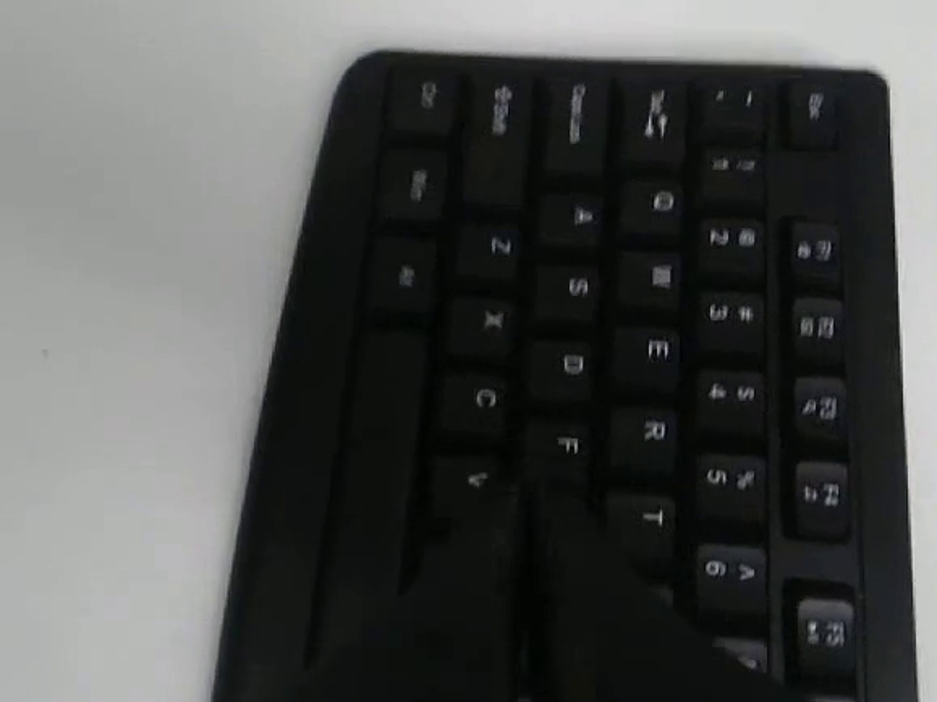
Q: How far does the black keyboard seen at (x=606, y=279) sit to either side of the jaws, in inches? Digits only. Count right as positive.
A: 0.8
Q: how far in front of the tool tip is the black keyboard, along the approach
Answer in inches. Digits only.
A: 3.2
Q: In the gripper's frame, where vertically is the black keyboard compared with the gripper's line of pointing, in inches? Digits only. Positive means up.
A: 1.0
